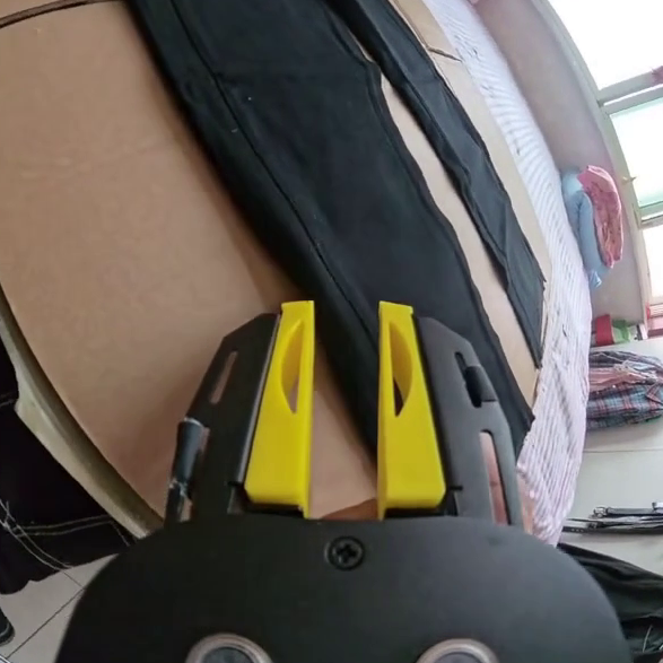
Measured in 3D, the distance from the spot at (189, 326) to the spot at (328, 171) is 0.167 m.
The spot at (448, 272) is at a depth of 0.328 m.
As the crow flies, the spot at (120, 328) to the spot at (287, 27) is 0.312 m.
